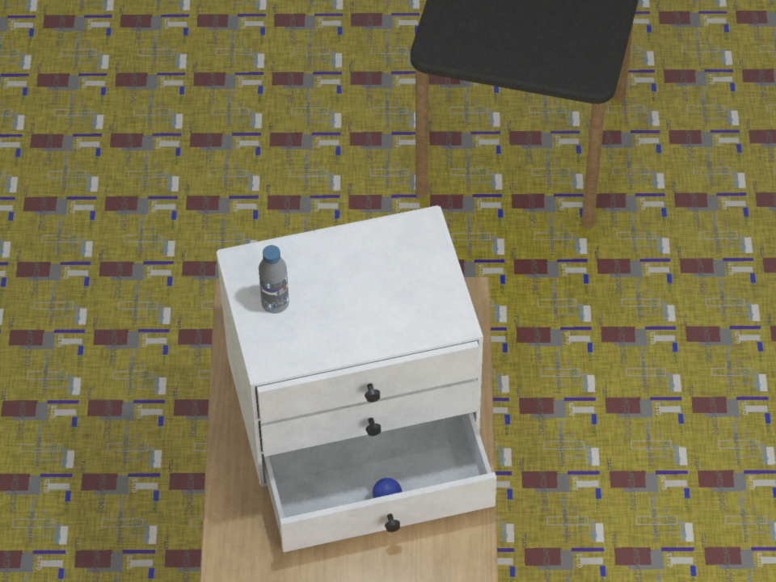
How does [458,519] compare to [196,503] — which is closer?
[458,519]

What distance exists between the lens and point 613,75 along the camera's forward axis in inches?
204.45

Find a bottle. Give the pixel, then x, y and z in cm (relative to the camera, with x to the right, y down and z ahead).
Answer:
[273,280], at (-19.2, -1.7, 417.8)

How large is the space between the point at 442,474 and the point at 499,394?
2.829 ft

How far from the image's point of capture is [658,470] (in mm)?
5167

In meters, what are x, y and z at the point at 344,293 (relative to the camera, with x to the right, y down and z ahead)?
(-0.074, 0.003, 4.279)

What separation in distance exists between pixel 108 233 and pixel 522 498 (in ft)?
3.723

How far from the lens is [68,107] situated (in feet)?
18.883

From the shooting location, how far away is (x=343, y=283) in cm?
429.1

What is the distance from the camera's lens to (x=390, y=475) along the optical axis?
4435 mm

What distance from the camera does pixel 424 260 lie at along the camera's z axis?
431.8 cm

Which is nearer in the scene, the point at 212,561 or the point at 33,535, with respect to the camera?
the point at 212,561

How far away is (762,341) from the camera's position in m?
5.354

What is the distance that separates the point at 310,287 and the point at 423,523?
0.471m

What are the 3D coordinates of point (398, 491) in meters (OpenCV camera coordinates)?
(0.018, 0.351, 4.366)

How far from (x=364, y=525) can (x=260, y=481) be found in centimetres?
21.4

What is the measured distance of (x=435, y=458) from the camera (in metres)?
4.455

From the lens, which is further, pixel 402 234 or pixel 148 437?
pixel 148 437
